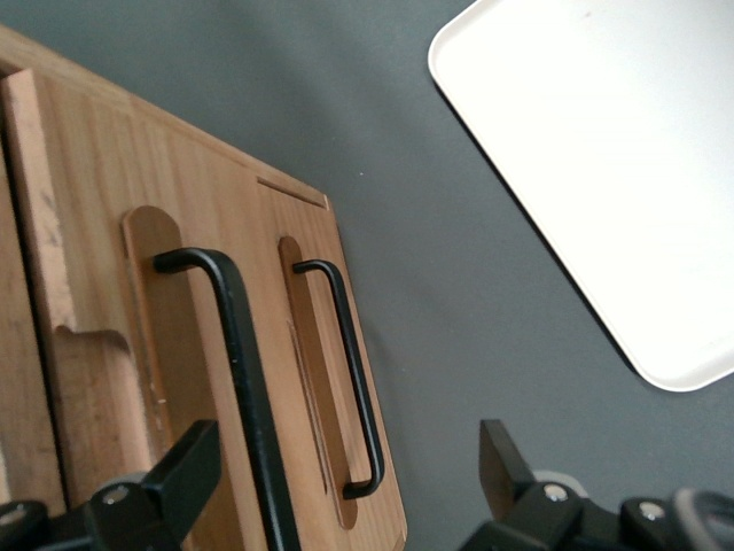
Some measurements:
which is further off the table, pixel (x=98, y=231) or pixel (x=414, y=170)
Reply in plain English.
The one that's higher is pixel (x=98, y=231).

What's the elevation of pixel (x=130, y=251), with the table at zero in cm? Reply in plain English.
Pixel (x=130, y=251) is 27.1 cm above the table.

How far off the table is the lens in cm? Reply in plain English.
The camera is 41.3 cm above the table.

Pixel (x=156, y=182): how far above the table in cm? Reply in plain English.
Pixel (x=156, y=182) is 24.5 cm above the table.

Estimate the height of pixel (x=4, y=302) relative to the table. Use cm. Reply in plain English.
Pixel (x=4, y=302) is 31.2 cm above the table.

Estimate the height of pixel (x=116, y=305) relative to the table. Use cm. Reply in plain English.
Pixel (x=116, y=305) is 28.2 cm above the table.

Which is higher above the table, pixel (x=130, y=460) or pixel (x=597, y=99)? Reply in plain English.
Of pixel (x=130, y=460) and pixel (x=597, y=99), pixel (x=130, y=460) is higher.

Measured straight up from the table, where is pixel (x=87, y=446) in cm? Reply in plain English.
Pixel (x=87, y=446) is 30.0 cm above the table.

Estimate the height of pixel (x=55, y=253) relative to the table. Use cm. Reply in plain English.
Pixel (x=55, y=253) is 29.9 cm above the table.

